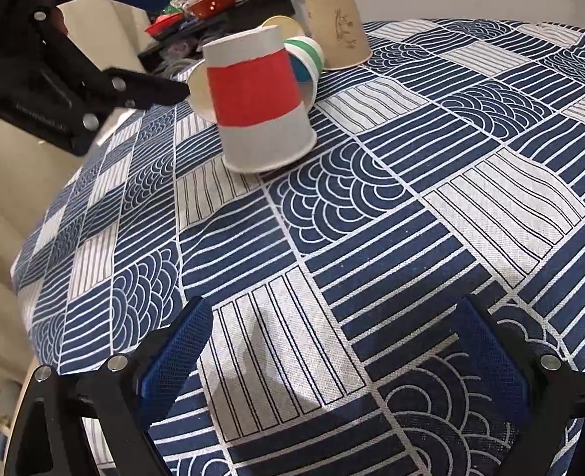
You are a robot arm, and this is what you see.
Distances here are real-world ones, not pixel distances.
How far are the point at 447,430 and the point at 401,293 from each other? ~6.5 cm
How far into the scene is the point at 273,384, counting from the camera? ~12.7 cm
the depth at the point at 401,293? ~13.0 cm
is the point at 459,221 nearer to camera compared to the point at 193,241 yep
I'd like the distance from the camera to the point at 177,240. ~21.1 cm
Estimate how far from the lens the point at 447,430 is. ~8.8 cm
How far does the point at 393,256 lie from the point of view of this shot? ~14.2 cm
Using depth, how far is the point at 177,240 from the point at 273,384? ~12.8 cm
